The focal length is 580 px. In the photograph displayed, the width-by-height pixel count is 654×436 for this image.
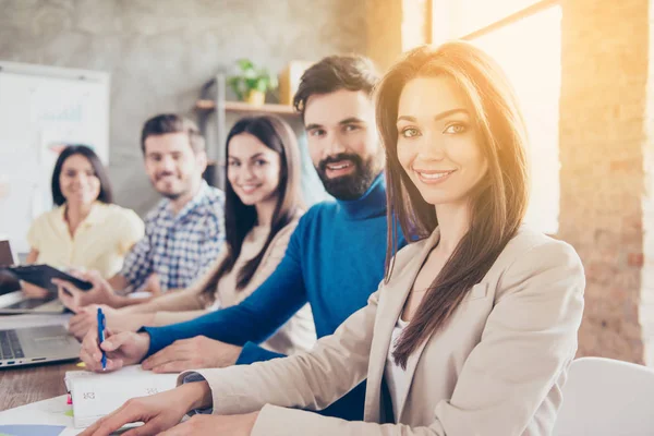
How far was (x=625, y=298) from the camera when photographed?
7.06 ft

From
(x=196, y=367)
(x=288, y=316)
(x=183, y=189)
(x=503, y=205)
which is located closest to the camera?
(x=503, y=205)

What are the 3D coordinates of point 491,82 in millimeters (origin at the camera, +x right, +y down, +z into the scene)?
(247, -204, 867)

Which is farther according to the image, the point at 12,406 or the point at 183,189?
the point at 183,189

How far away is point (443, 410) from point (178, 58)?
4138 mm

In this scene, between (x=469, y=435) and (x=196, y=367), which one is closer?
(x=469, y=435)

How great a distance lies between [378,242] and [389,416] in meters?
0.49

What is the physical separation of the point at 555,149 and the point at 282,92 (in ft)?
7.52

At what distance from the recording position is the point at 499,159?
0.88 m

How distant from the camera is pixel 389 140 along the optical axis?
1084mm

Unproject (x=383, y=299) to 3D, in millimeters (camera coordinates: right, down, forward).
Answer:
(101, 146, 1036)

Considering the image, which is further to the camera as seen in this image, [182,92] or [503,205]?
[182,92]

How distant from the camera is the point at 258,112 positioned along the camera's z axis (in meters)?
4.44

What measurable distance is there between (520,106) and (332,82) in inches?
25.5

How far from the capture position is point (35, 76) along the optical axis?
4059mm

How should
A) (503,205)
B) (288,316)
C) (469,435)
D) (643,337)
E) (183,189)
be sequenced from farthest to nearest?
(183,189) > (643,337) > (288,316) > (503,205) > (469,435)

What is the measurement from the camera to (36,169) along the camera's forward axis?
412 cm

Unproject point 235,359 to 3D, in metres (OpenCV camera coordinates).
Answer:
(-0.21, 0.32, 1.32)

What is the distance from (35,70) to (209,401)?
3.87 m

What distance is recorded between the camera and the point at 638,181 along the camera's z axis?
210 cm

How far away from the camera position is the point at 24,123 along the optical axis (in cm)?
407

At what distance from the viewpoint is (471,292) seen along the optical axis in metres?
0.84

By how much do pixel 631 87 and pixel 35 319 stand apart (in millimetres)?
2227
